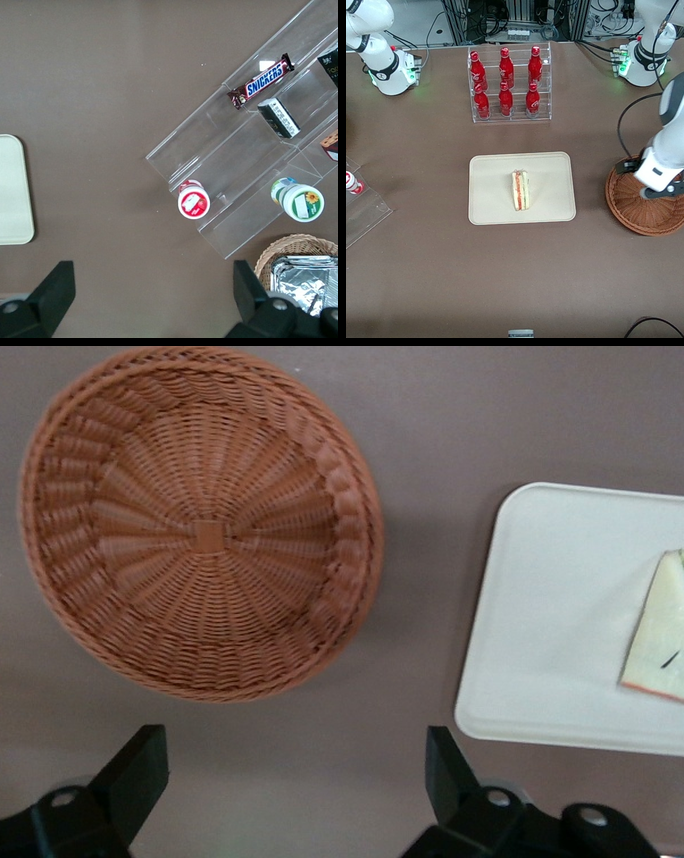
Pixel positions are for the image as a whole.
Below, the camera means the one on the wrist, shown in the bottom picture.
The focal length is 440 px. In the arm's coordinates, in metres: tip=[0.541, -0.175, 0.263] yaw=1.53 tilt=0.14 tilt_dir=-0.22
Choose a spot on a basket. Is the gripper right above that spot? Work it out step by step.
Basket: pixel (198, 523)
Where the gripper would land: (324, 566)
Gap right in the picture ≈ -0.112 m
Gap up in the picture ≈ 0.039 m
Picture right, in the arm's axes = (cos(yaw), sin(yaw)) = (cos(1.53), sin(1.53)) = (0.041, 0.999)
Picture up, in the arm's axes = (-sin(yaw), cos(yaw)) = (-0.999, 0.041)
Move = gap right × picture right + gap up × picture up = -0.112 × (0.041, 0.999) + 0.039 × (-0.999, 0.041) = (-0.044, -0.110) m
Target = tip + move = (0.541, -0.175) + (-0.044, -0.110) = (0.497, -0.285) m
Distance to move = √((-0.044)² + (-0.110)²) = 0.118 m
Lined up (within 0.02 m)? 0.118 ≥ 0.02, so no
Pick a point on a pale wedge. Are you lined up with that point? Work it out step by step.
Pale wedge: pixel (660, 625)
Where the gripper would land: (324, 566)
Gap right in the picture ≈ 0.323 m
Gap up in the picture ≈ -0.063 m
Picture right, in the arm's axes = (cos(yaw), sin(yaw)) = (cos(1.53), sin(1.53)) = (0.041, 0.999)
Picture up, in the arm's axes = (-sin(yaw), cos(yaw)) = (-0.999, 0.041)
Move = gap right × picture right + gap up × picture up = 0.323 × (0.041, 0.999) + (-0.063) × (-0.999, 0.041) = (0.076, 0.320) m
Target = tip + move = (0.541, -0.175) + (0.076, 0.320) = (0.617, 0.145) m
Distance to move = √(0.076² + 0.320²) = 0.329 m
Lined up (within 0.02 m)? 0.329 ≥ 0.02, so no
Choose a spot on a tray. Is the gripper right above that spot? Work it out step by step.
Tray: pixel (557, 608)
Where the gripper would land: (324, 566)
Gap right in the picture ≈ 0.224 m
Gap up in the picture ≈ -0.047 m
Picture right, in the arm's axes = (cos(yaw), sin(yaw)) = (cos(1.53), sin(1.53)) = (0.041, 0.999)
Picture up, in the arm's axes = (-sin(yaw), cos(yaw)) = (-0.999, 0.041)
Move = gap right × picture right + gap up × picture up = 0.224 × (0.041, 0.999) + (-0.047) × (-0.999, 0.041) = (0.056, 0.222) m
Target = tip + move = (0.541, -0.175) + (0.056, 0.222) = (0.597, 0.047) m
Distance to move = √(0.056² + 0.222²) = 0.229 m
Lined up (within 0.02 m)? 0.229 ≥ 0.02, so no
